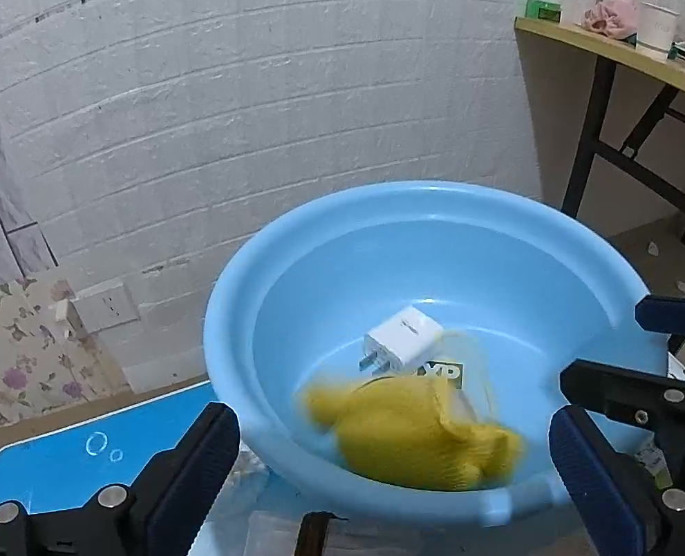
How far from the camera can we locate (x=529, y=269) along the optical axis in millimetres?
295

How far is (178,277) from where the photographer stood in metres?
0.747

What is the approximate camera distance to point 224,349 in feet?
0.659

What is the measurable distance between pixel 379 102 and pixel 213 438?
26.94 inches

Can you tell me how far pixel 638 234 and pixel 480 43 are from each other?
3.433 ft

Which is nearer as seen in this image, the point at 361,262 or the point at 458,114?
the point at 361,262

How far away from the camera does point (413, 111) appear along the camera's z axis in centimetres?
71.3

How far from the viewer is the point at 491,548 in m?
0.192

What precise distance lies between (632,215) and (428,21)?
1050 mm

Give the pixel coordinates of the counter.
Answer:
[45, 472]

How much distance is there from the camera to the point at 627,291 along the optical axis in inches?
8.59

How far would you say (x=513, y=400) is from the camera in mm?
267

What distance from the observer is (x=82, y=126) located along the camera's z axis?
523 mm

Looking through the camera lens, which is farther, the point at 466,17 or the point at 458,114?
the point at 458,114

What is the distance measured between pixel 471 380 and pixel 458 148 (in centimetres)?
62.3

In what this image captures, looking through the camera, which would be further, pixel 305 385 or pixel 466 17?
pixel 466 17

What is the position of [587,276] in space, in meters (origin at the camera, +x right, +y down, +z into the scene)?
(0.165, -0.002, 0.254)

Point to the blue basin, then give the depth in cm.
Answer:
[280,271], 28.0 cm

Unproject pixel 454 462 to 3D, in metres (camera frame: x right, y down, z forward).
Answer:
(0.043, 0.074, 0.154)
